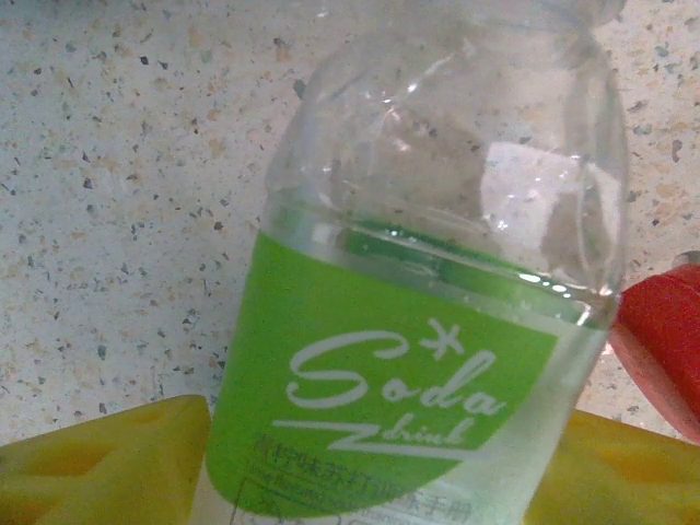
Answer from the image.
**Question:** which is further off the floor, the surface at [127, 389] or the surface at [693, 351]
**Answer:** the surface at [693, 351]

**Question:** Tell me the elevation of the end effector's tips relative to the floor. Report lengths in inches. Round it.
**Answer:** 1 inch

